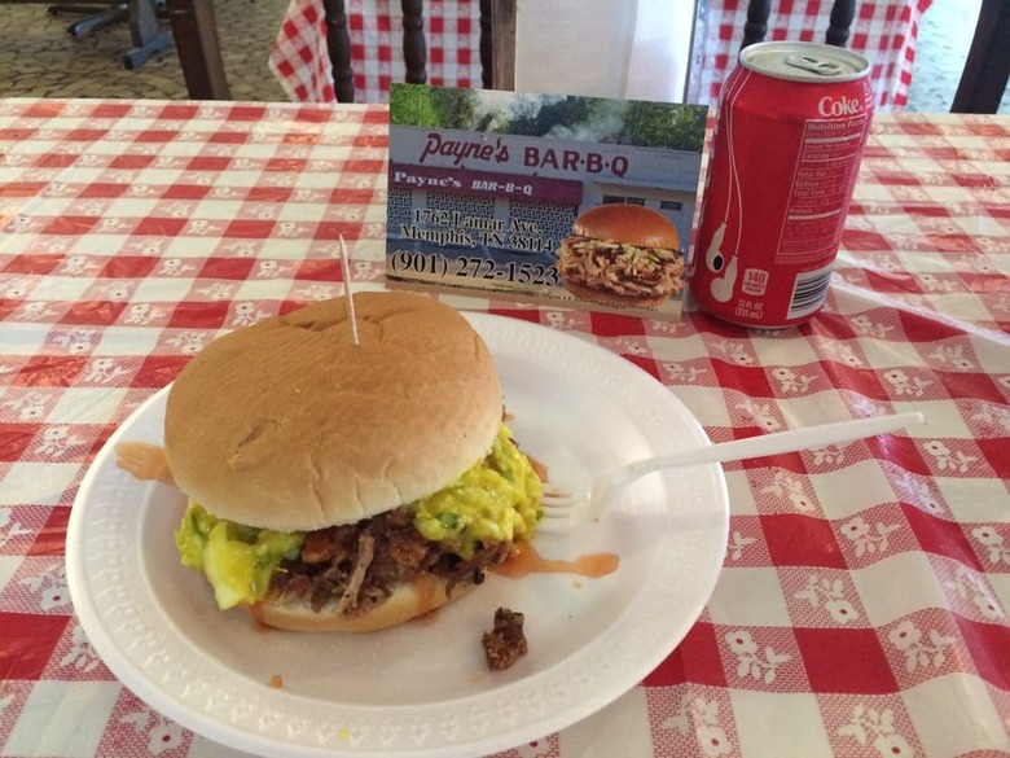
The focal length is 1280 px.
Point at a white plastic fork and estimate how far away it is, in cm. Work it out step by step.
Pixel: (723, 451)
Edge pixels: (544, 509), (917, 412)
Span in the image = sqrt((917 - 544)^2 + (509 - 412)^2) = 385 px
Physical span ≈ 14.1 cm
Distance from the camera = focal length * physical span / span in the image = 1280 * 14.1 / 385 = 46.9 cm
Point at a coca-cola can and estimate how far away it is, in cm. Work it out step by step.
Pixel: (780, 182)
Edge pixels: (746, 324), (813, 44)
Span in the image = sqrt((813 - 746)^2 + (324 - 44)^2) = 288 px
Physical span ≈ 12.0 cm
Distance from the camera = focal length * physical span / span in the image = 1280 * 12.0 / 288 = 53.3 cm
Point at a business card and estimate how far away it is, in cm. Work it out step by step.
Pixel: (544, 196)
Edge pixels: (389, 180), (694, 214)
Span in the image = sqrt((694 - 389)^2 + (214 - 180)^2) = 307 px
Physical span ≈ 13.7 cm
Distance from the camera = focal length * physical span / span in the image = 1280 * 13.7 / 307 = 57.1 cm
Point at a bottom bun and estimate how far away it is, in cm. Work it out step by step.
Pixel: (370, 621)
Edge pixels: (251, 616), (471, 587)
Span in the image = sqrt((471 - 251)^2 + (616 - 587)^2) = 222 px
Physical span ≈ 7.6 cm
Distance from the camera = focal length * physical span / span in the image = 1280 * 7.6 / 222 = 43.8 cm
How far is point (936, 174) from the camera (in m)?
0.734
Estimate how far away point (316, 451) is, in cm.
42.1
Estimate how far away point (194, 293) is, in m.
0.619
